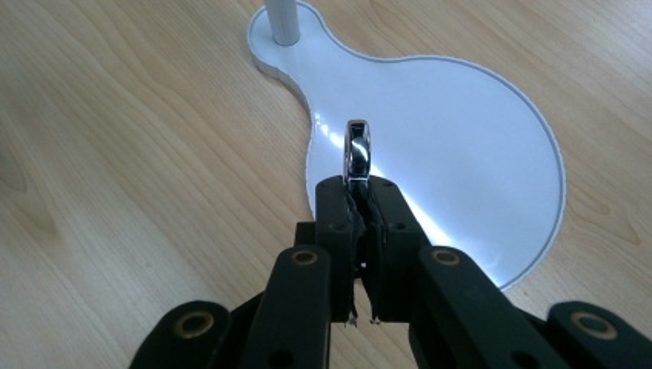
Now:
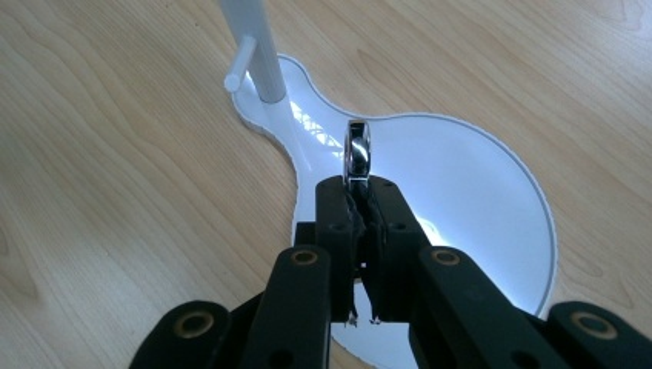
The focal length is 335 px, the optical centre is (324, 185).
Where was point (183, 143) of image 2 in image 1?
[198, 87]
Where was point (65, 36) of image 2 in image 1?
out of view
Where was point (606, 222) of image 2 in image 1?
[613, 162]
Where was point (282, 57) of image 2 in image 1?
[298, 3]
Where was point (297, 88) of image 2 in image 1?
[311, 32]
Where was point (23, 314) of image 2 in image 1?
[42, 248]
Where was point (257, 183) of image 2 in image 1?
[271, 124]
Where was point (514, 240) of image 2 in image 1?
[523, 176]
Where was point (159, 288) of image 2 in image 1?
[174, 223]
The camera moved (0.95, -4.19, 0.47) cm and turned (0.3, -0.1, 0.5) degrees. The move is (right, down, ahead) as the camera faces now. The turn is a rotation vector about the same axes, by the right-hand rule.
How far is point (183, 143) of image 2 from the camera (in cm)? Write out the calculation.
In image 1: (198, 87)
Lens distortion: small
Corrected for the turn = (198, 87) rotated by (-0.3, 0.1, -0.5) degrees = (198, 90)
Disparity in y = 90 - 143 = -53 px
Pixels from centre = 90 - 185 = -95 px
Depth = (focal length * move down - pixels from centre * move ahead) / disparity = (335 * (-4.19) - (-95) * 0.47) / (-53) = (-1403.65 - (-44.65)) / (-53) = -1359 / (-53) = 25.6 cm
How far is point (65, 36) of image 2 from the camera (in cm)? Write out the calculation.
In image 1: out of view, so can't triangulate
Estimated depth: about 27.7 cm
